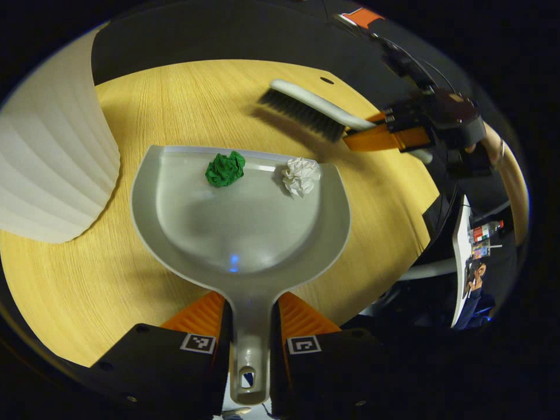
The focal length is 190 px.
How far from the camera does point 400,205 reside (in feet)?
0.99

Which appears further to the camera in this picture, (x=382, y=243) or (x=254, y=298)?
(x=382, y=243)

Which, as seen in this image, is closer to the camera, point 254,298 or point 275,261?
point 254,298

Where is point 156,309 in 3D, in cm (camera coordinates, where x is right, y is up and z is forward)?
(-11.2, -10.8, 12.3)

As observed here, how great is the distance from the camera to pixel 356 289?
20.9 centimetres

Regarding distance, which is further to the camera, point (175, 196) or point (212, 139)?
point (212, 139)

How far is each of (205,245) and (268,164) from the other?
0.352 feet

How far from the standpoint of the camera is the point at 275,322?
0.289 feet

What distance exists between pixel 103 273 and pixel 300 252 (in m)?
0.20

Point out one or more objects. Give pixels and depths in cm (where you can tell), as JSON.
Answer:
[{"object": "counter", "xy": [389, 192], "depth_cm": 30.0}, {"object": "green wad", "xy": [225, 168], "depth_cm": 15.2}, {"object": "dustpan", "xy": [240, 233], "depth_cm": 15.7}, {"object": "ribbed white bin", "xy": [45, 169]}]

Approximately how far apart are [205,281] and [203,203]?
7.7 centimetres

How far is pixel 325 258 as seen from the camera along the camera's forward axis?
0.476ft

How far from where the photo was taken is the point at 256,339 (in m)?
0.09

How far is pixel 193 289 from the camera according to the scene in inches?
5.68

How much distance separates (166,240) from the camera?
0.420ft

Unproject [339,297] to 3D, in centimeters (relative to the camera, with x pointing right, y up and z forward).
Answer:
(7.7, -11.9, 19.7)

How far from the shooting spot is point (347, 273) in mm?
211

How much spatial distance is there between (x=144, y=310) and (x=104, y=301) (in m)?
0.05
